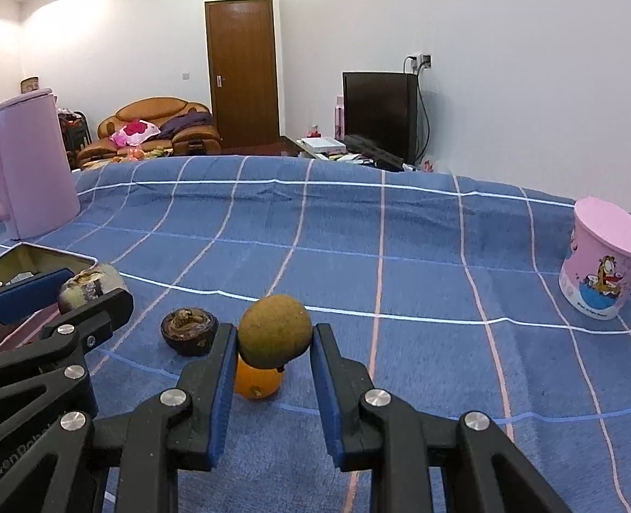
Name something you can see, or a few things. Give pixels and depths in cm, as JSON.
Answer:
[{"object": "round tan-brown fruit", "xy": [274, 331], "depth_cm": 10.9}, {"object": "dark husked fruit", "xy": [189, 331], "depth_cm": 20.7}]

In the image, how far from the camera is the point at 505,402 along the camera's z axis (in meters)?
0.169

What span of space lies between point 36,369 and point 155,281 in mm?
211

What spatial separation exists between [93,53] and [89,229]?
4294 millimetres

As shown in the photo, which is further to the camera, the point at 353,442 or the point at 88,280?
the point at 88,280

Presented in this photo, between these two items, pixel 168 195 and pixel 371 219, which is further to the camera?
pixel 168 195

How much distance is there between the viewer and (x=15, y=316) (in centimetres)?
11.4

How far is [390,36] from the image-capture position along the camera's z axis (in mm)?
1589

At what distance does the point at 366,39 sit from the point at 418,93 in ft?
2.343

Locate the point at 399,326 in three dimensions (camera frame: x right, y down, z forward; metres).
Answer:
(0.063, 0.051, 0.240)

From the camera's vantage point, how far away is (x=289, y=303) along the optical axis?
11.5 cm

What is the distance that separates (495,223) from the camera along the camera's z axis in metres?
0.330

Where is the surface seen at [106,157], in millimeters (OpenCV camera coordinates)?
(-2023, -972, 2707)

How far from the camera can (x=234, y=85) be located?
3.789 m

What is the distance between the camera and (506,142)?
106.9 centimetres

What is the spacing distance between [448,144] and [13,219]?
5.186 ft

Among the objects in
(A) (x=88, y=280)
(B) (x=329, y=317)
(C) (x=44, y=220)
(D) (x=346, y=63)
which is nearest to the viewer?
(A) (x=88, y=280)

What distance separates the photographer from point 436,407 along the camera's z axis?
0.174m
